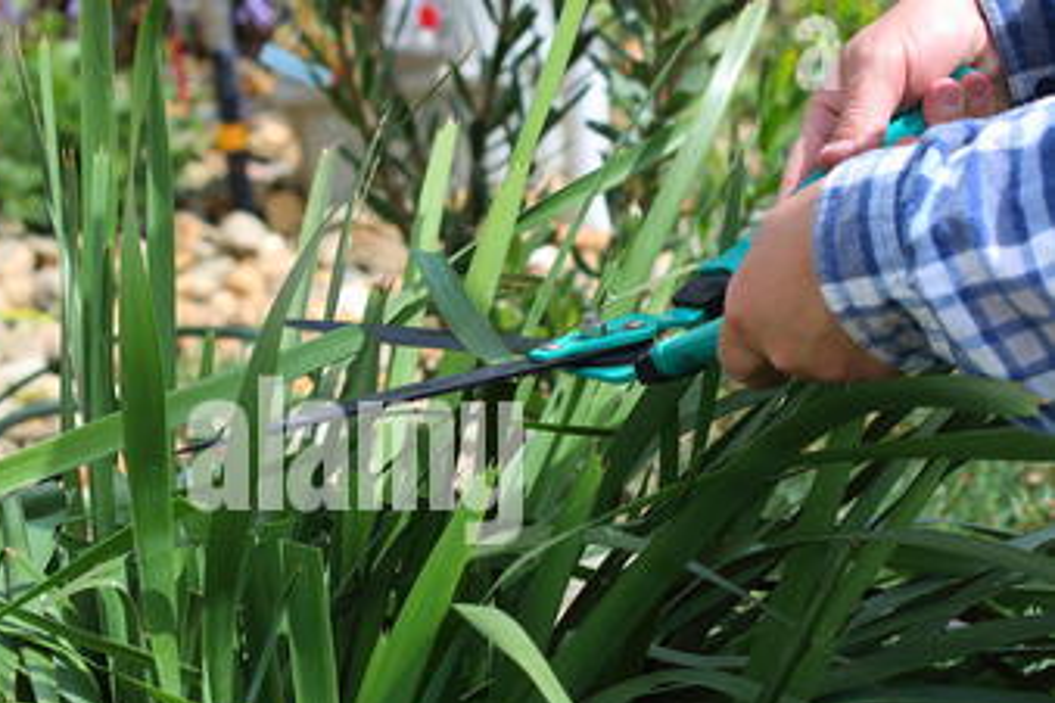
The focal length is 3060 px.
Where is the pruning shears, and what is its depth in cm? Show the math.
Pixel: (608, 337)
Edge pixels: (290, 424), (969, 69)
Size in the image = sqrt((969 - 290)^2 + (424 - 69)^2) = 766 px
True size: about 40.0 cm
Distance = focal length * true size / size in the image = 3060 * 40.0 / 766 = 159.8 cm
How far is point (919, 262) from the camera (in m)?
1.45
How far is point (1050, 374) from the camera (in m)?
1.47
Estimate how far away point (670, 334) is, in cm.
161.4
